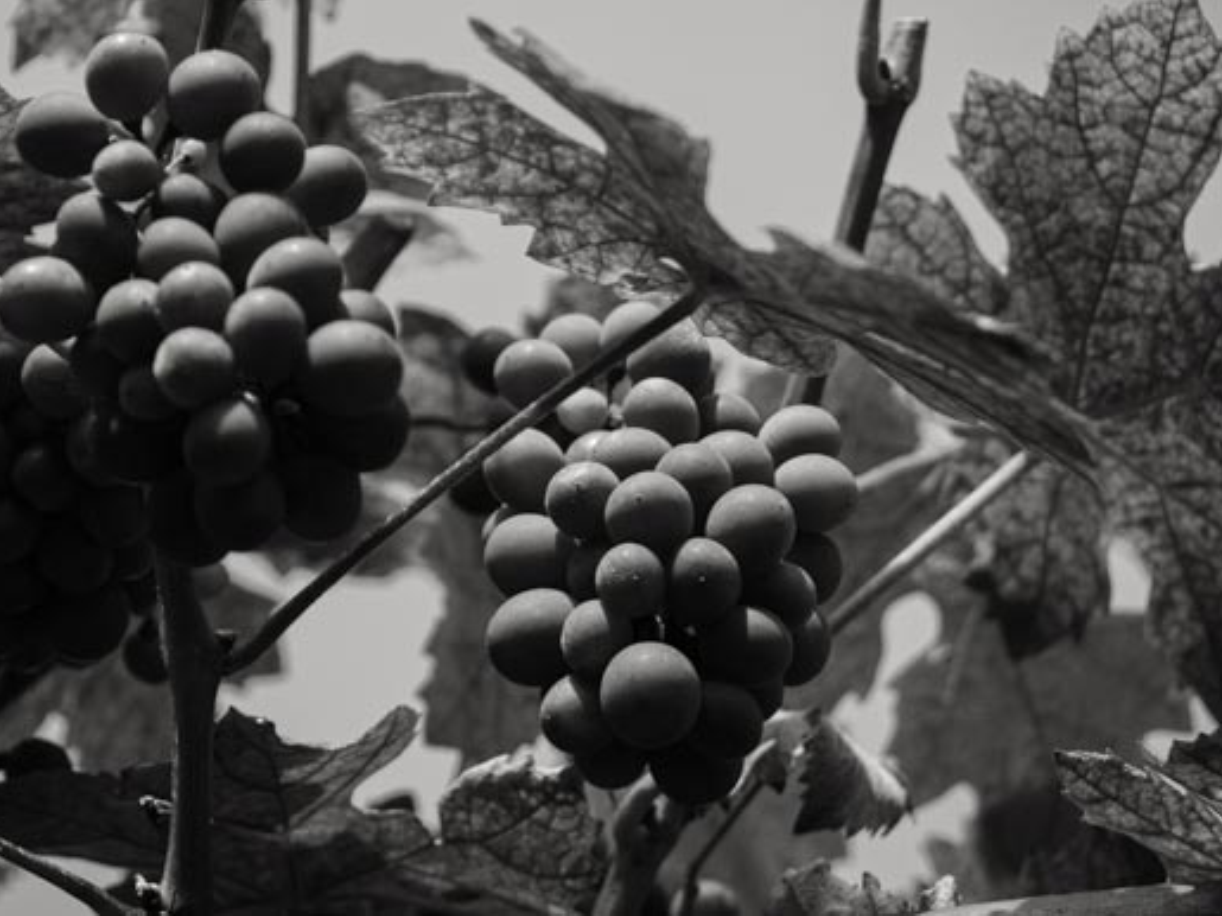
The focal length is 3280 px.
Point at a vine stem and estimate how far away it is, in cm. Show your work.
Position in the image: (449, 480)
Opposite edges: (226, 660), (696, 290)
Size in the image = √((696 - 226)² + (660 - 290)²) = 598 px
True size ≈ 10.0 cm
Distance from the camera = focal length × true size / size in the image = 3280 × 10.0 / 598 = 54.8 cm
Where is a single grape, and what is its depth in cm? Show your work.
Position in the image: (349, 369)
Opposite edges: (297, 390), (399, 347)
Size in the image = √((399 - 297)² + (390 - 347)²) = 111 px
True size ≈ 1.7 cm
Distance from the camera = focal length × true size / size in the image = 3280 × 1.7 / 111 = 50.2 cm
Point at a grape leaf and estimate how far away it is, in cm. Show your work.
Position in the image: (682, 245)
Opposite edges: (376, 110), (1080, 430)
Size in the image = √((1080 - 376)² + (430 - 110)²) = 773 px
True size ≈ 13.4 cm
Distance from the camera = focal length × true size / size in the image = 3280 × 13.4 / 773 = 56.9 cm
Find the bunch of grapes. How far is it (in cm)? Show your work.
Position in the image: (207, 300)
Opposite edges: (112, 34), (302, 537)
Size in the image = √((302 - 112)² + (537 - 34)²) = 538 px
True size ≈ 8.5 cm
Distance from the camera = focal length × true size / size in the image = 3280 × 8.5 / 538 = 51.8 cm
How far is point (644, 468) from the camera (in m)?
0.580
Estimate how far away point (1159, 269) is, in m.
0.664
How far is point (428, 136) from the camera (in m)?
0.569
